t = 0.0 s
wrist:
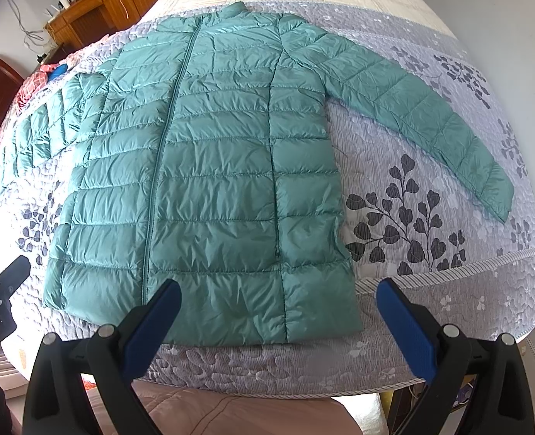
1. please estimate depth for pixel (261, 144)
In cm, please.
28.4 centimetres.
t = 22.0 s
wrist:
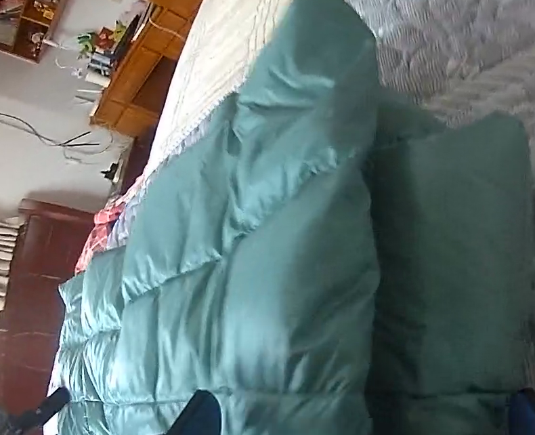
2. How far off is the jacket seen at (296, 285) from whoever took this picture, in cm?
10.5 centimetres.
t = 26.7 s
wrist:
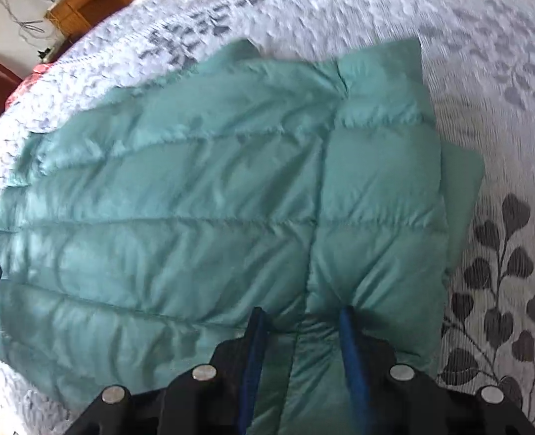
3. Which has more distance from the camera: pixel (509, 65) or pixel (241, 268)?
Pixel (509, 65).
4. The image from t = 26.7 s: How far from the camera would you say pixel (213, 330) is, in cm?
14.5 centimetres.
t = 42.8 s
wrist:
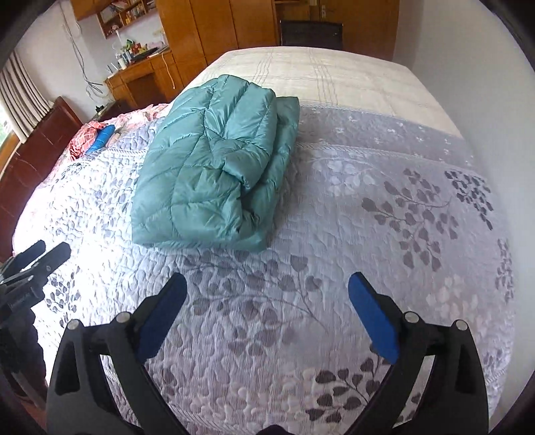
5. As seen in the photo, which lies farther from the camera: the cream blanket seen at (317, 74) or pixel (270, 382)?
The cream blanket seen at (317, 74).
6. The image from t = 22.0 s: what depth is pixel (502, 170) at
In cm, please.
10.6 centimetres.
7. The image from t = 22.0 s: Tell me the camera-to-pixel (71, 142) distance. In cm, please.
278.2 centimetres.
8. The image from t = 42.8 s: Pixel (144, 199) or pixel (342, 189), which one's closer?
Pixel (144, 199).
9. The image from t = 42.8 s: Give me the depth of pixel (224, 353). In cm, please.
21.7 centimetres.
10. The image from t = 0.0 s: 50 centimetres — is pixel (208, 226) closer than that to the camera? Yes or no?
Yes.
